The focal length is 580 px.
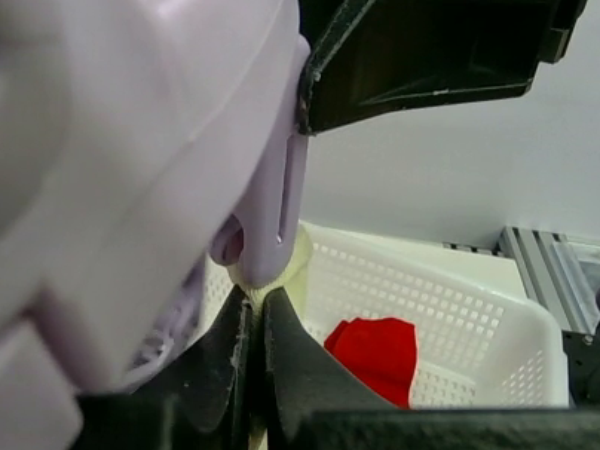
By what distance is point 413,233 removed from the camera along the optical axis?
34.93 inches

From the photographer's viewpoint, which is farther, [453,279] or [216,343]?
[453,279]

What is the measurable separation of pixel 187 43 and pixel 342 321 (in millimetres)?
608

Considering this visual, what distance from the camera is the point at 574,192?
834 mm

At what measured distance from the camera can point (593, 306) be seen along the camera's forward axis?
76.5 centimetres

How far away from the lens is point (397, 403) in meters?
0.578

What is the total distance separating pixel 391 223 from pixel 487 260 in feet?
0.481

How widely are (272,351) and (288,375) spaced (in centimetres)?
1.1

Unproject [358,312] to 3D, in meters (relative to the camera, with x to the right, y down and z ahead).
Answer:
(0.064, 0.097, 0.652)

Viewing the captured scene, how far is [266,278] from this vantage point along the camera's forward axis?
0.421 ft

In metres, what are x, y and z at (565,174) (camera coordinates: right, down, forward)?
(0.361, -0.069, 0.817)

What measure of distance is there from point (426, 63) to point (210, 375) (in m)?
0.085

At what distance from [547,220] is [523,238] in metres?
0.043

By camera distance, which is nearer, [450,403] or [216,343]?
[216,343]

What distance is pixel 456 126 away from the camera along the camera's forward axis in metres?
0.780

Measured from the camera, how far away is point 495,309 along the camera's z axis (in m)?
0.606

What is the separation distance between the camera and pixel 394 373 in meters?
0.591

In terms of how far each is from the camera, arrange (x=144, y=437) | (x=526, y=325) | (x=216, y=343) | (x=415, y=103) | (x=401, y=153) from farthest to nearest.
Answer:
(x=401, y=153) → (x=526, y=325) → (x=415, y=103) → (x=216, y=343) → (x=144, y=437)

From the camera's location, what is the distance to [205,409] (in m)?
0.073

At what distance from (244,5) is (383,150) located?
74.9 centimetres

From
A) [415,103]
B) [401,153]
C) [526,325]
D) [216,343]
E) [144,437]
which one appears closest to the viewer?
[144,437]

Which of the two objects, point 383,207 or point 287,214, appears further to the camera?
point 383,207

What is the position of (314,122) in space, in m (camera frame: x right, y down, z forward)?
(0.002, -0.019, 0.108)
